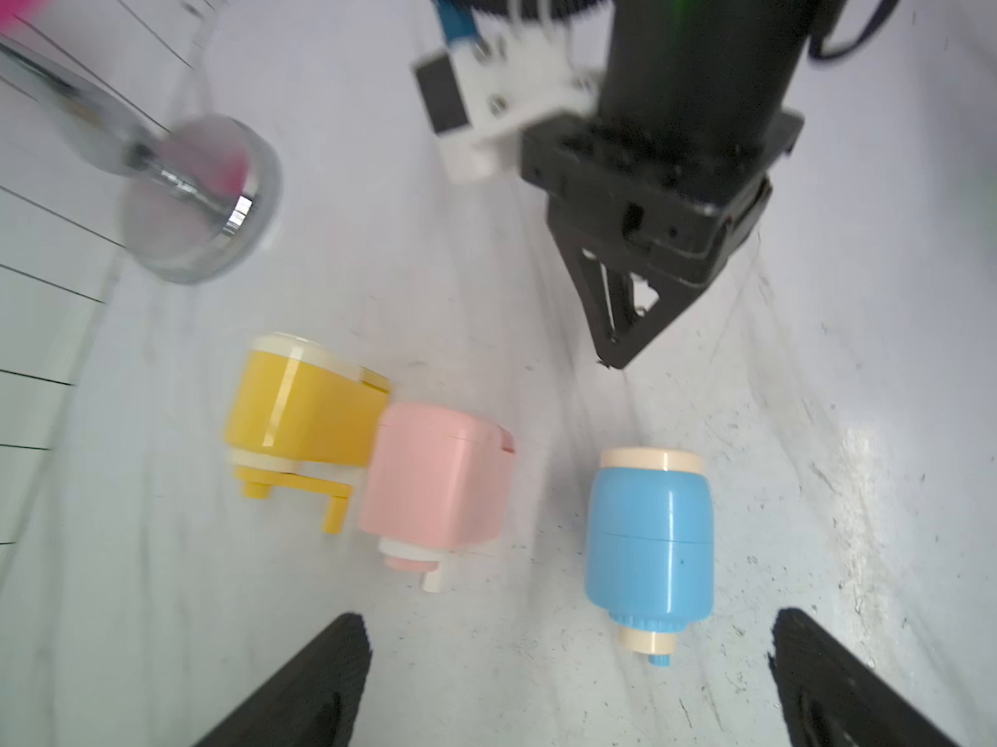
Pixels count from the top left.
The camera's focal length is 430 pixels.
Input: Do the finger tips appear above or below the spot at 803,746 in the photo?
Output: Above.
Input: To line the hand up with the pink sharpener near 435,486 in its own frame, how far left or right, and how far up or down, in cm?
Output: 5.1 centimeters to the left, then 4.4 centimeters down.
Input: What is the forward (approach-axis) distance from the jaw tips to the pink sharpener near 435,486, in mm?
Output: 99 millimeters.
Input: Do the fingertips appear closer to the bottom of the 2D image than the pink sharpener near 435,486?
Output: Yes.
